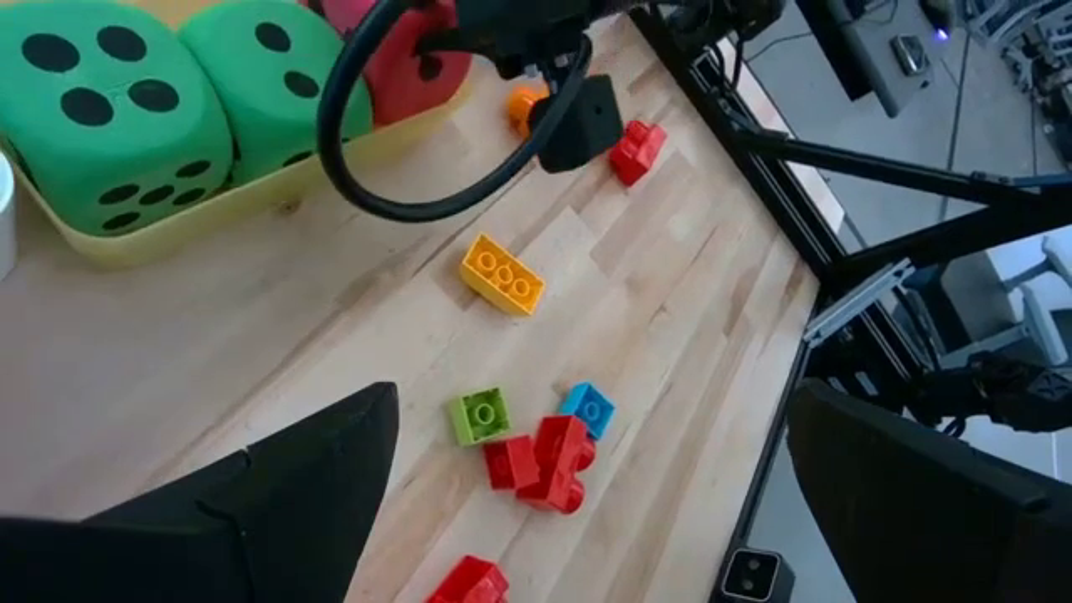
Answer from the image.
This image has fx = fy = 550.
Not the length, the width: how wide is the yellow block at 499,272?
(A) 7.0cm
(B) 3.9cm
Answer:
B
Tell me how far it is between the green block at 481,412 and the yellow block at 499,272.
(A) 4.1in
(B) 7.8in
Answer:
A
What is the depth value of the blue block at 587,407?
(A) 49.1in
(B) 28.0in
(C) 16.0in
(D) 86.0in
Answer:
C
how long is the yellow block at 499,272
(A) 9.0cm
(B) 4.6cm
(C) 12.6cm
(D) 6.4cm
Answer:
D
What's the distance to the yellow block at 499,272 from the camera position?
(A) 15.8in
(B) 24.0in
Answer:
A
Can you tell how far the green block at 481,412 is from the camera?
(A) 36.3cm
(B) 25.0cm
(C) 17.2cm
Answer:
A
